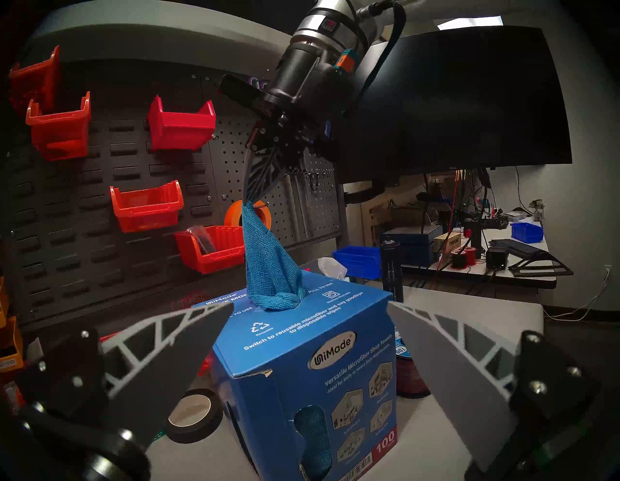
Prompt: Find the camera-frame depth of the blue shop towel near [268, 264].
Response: Approximately 253 millimetres

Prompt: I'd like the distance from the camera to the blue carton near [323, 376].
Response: Approximately 189 millimetres

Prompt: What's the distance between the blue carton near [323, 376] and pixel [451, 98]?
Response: Approximately 644 millimetres

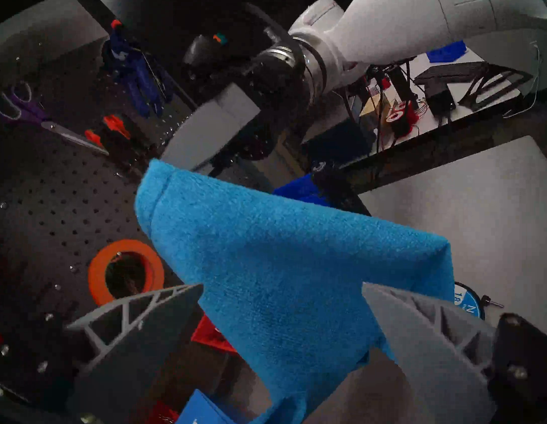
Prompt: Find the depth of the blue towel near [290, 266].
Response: Approximately 141 millimetres

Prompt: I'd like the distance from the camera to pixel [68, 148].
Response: Approximately 391 millimetres

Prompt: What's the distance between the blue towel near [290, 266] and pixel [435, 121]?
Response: Approximately 765 millimetres

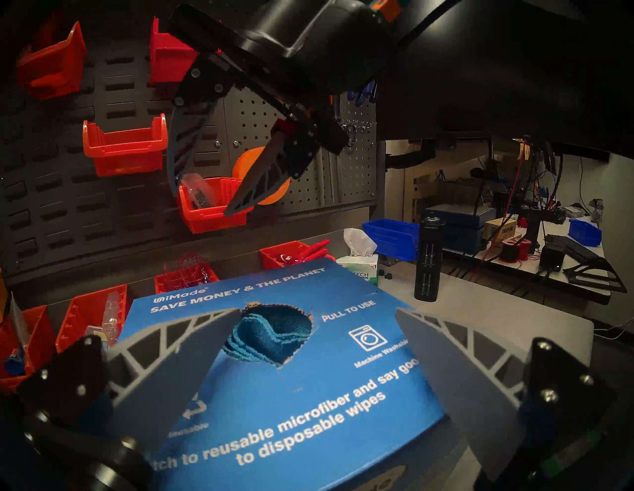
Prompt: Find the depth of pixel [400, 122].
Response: Approximately 512 millimetres

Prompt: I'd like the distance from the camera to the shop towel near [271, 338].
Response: Approximately 145 millimetres

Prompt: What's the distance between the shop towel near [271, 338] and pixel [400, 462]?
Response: Approximately 94 millimetres

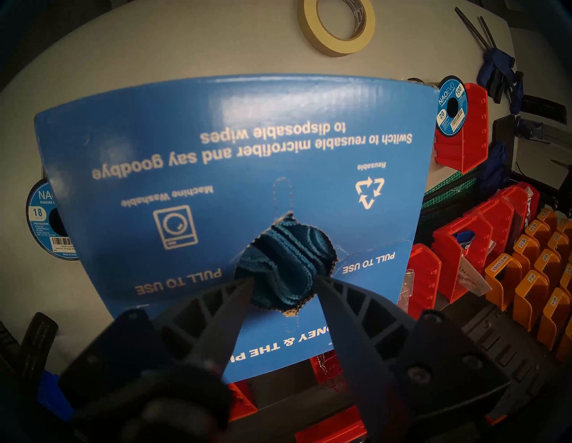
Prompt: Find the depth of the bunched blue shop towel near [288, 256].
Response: Approximately 109 millimetres

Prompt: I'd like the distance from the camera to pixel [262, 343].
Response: Approximately 132 millimetres

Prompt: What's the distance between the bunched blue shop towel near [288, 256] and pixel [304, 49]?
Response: Approximately 309 millimetres

